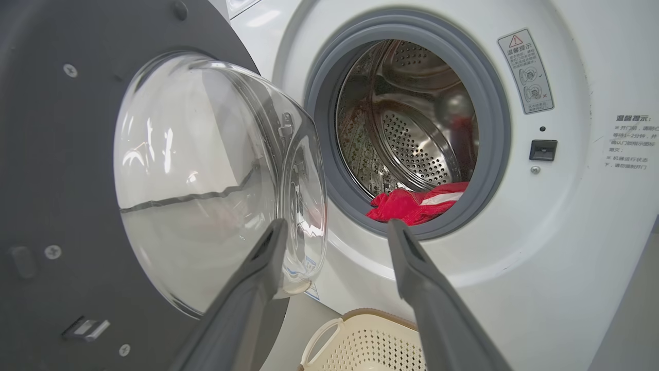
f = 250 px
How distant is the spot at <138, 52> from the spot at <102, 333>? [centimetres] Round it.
Best guess: 20 centimetres.
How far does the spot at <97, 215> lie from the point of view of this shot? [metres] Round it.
The depth is 0.15 metres.
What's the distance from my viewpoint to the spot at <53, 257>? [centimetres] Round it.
Roughly 13 centimetres from the viewpoint.
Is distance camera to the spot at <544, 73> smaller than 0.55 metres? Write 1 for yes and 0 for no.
1
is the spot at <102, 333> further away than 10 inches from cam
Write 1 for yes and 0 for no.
0
